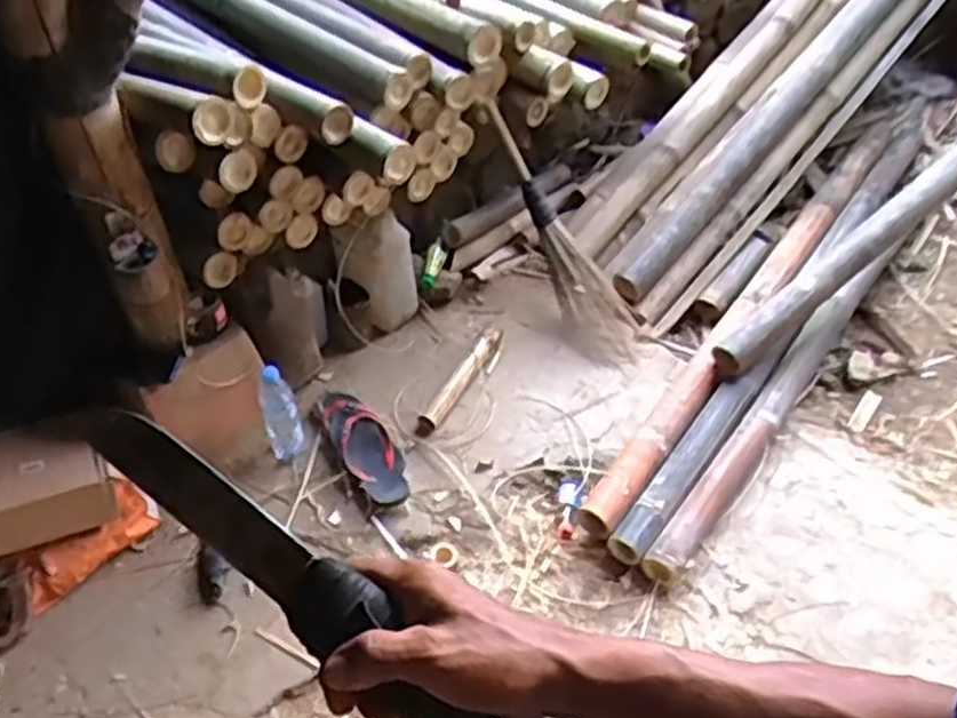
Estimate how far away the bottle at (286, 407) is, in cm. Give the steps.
Endpoints: (265, 364), (292, 460)
True size ≈ 20.2 cm
Apparent size = √((292 - 265)² + (460 - 364)²) = 100 px
Focal length ≈ 880 px
Depth = focal length · true size / apparent size = 880 · 20.2 / 100 = 177.8 cm
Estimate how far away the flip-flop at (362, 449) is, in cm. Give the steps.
Endpoints: (332, 391), (397, 506)
True size ≈ 26.9 cm
Apparent size = √((397 - 332)² + (506 - 391)²) = 132 px
Depth = focal length · true size / apparent size = 880 · 26.9 / 132 = 179.3 cm
